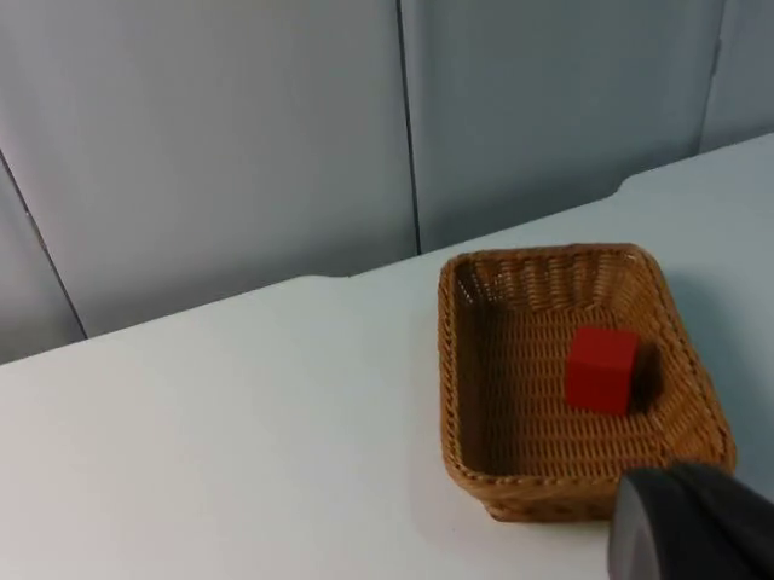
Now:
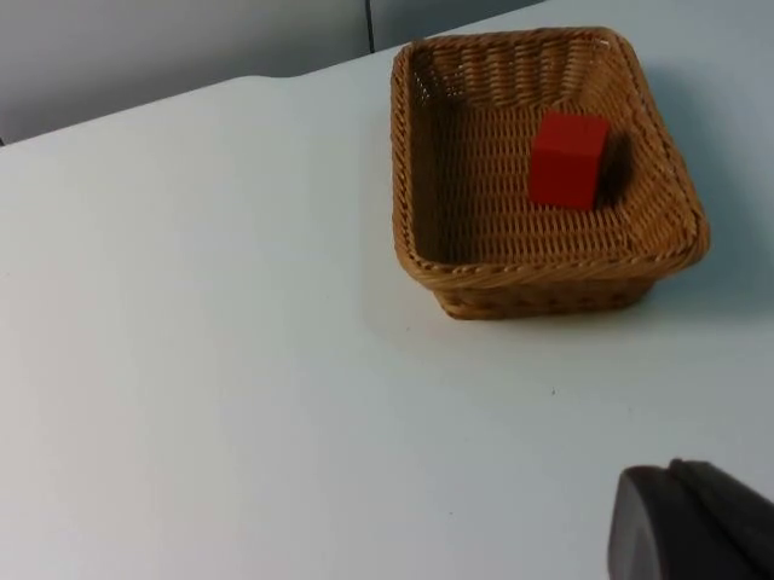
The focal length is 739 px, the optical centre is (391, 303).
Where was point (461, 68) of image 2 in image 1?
[500, 276]
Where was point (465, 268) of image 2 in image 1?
[507, 479]
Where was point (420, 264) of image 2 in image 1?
[465, 474]
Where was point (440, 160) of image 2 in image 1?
[482, 360]
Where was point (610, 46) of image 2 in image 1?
[636, 261]
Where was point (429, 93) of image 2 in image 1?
[472, 298]
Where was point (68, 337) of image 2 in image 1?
[138, 530]
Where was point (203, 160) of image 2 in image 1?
[267, 354]
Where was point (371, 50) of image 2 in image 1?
[418, 250]
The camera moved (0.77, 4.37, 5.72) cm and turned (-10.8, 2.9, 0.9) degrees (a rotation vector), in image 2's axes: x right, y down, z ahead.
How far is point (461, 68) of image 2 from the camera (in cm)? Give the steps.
Same point in image 1: (500, 276)
Lens distortion: small
Corrected for the turn = (500, 276) rotated by (10.8, -2.9, -0.9) degrees = (463, 133)
Parallax in y = 133 − 68 = 65 px
Pixels from centre = 133 − 303 = -170 px
Depth = (focal length × move down − pixels from centre × move ahead) ÷ parallax = (739 × 4.37 − (-170) × 5.72) ÷ 65 = (3229.43 − (-972.4)) ÷ 65 = 4201.83 ÷ 65 = 64.6 cm
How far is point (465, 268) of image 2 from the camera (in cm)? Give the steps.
Same point in image 1: (507, 479)
Lens distortion: small
Corrected for the turn = (507, 479) rotated by (10.8, -2.9, -0.9) degrees = (468, 334)
Parallax in y = 334 − 268 = 66 px
Pixels from centre = 334 − 303 = 31 px
Depth = (focal length × move down − pixels from centre × move ahead) ÷ parallax = (739 × 4.37 − 31 × 5.72) ÷ 66 = (3229.43 − 177.32) ÷ 66 = 3052.11 ÷ 66 = 46.2 cm
